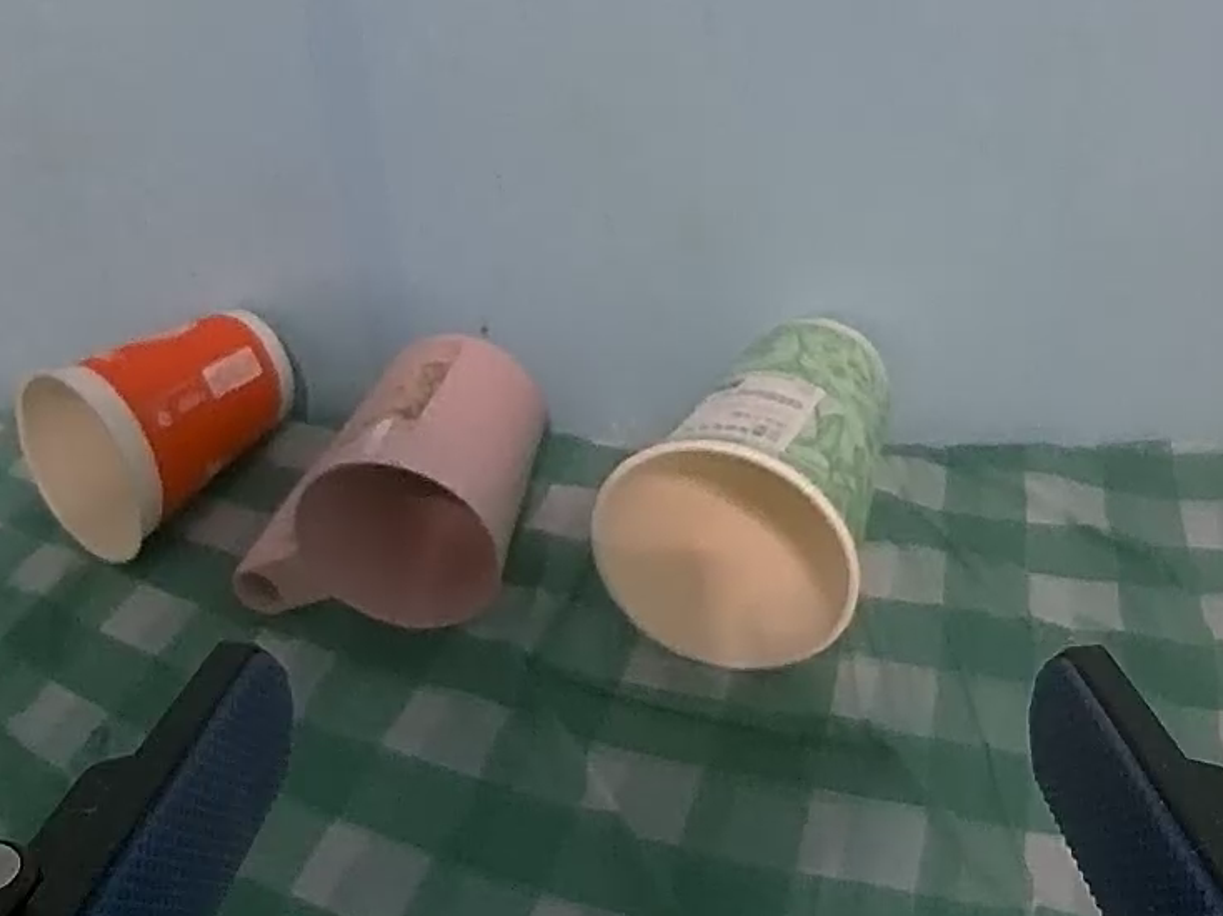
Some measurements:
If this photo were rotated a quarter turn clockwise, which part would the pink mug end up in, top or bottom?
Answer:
top
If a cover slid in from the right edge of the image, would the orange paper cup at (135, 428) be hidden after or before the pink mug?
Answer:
after
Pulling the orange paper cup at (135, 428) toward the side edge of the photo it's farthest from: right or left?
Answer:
right
